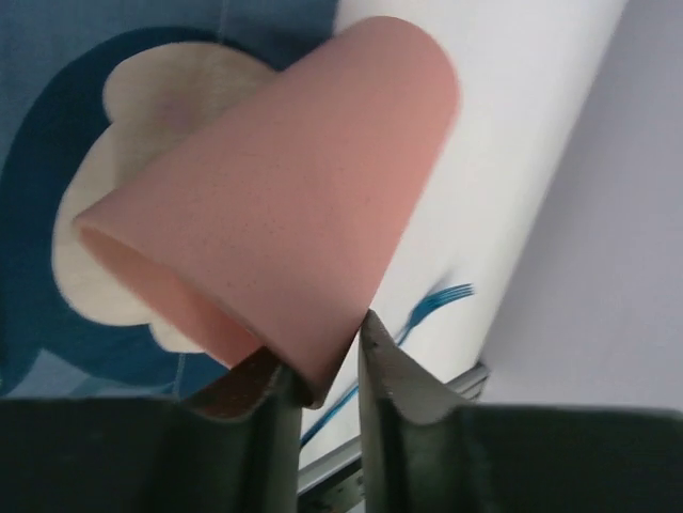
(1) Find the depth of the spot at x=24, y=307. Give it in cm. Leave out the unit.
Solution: 15.3
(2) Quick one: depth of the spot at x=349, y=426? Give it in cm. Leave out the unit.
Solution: 37.5
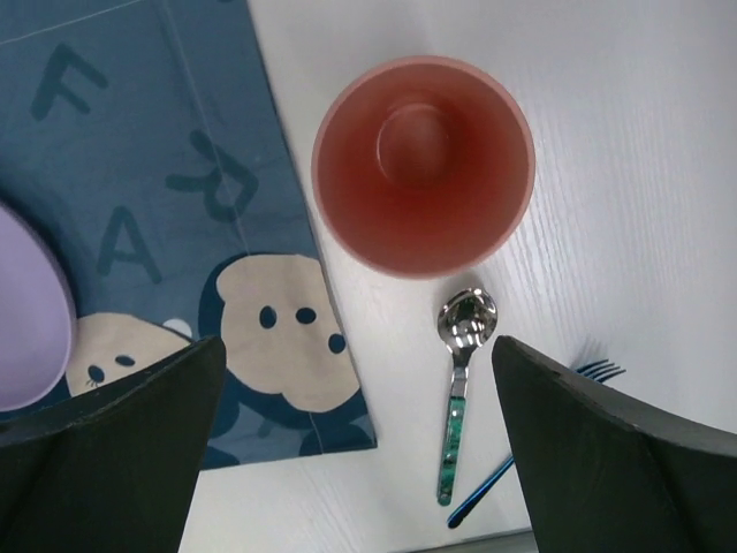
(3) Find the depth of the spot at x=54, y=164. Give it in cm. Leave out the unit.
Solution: 31.9
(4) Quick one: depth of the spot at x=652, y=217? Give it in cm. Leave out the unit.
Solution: 29.7
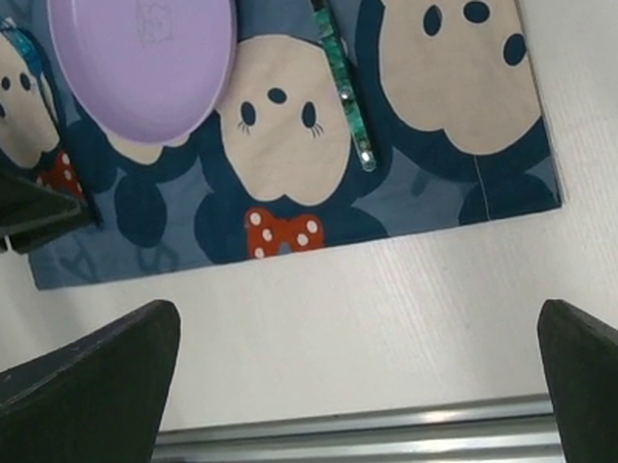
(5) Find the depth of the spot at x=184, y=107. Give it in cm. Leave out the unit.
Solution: 51.0
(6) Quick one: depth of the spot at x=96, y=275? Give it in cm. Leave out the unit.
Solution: 64.9
